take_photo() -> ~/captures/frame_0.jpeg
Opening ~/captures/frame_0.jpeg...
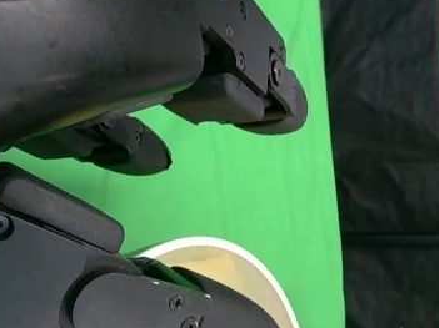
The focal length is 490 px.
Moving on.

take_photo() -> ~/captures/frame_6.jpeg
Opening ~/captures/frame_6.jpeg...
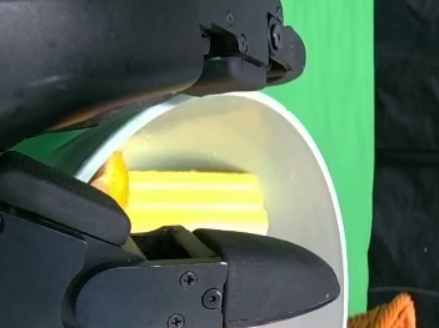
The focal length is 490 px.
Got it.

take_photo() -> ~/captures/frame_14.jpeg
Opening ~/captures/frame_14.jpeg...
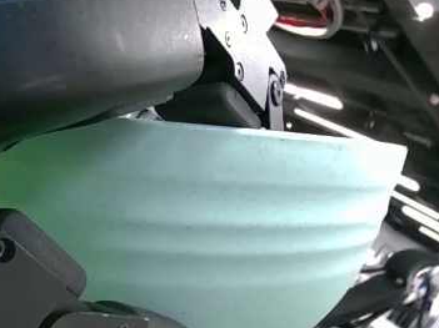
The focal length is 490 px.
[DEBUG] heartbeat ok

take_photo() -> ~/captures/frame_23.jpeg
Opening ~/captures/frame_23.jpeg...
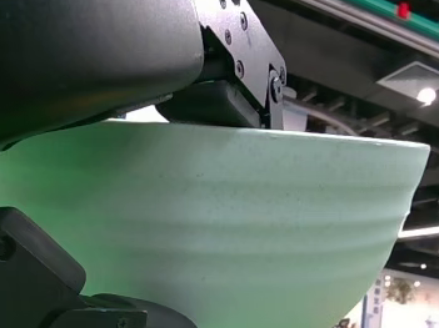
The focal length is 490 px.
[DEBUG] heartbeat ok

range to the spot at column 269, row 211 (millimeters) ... 114
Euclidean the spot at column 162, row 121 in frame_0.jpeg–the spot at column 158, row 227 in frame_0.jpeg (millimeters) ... 68
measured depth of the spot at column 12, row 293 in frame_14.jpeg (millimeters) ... 99
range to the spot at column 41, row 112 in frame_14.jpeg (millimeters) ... 83
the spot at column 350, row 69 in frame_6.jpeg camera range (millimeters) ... 491
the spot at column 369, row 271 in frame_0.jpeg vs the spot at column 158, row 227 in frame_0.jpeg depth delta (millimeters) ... 570
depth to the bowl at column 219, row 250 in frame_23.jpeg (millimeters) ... 115
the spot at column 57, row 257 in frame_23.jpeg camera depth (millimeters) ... 86
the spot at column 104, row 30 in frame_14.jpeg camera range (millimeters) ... 86
